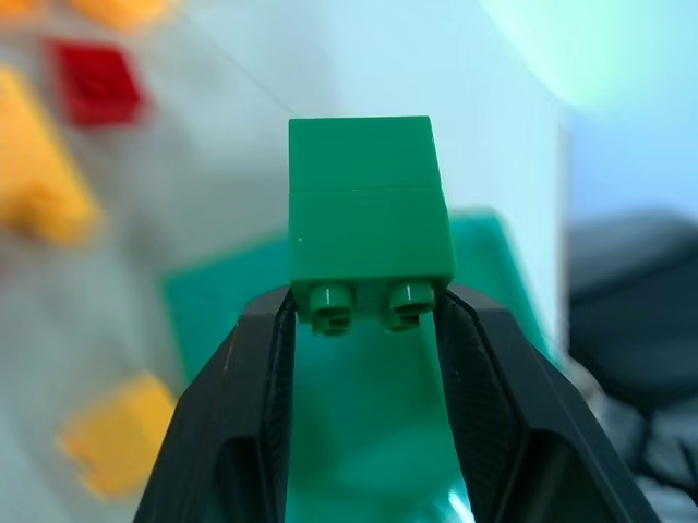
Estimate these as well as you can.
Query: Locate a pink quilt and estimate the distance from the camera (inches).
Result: no pink quilt in view
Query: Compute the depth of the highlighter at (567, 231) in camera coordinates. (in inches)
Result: no highlighter in this image
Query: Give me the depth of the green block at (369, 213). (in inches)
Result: 3.6
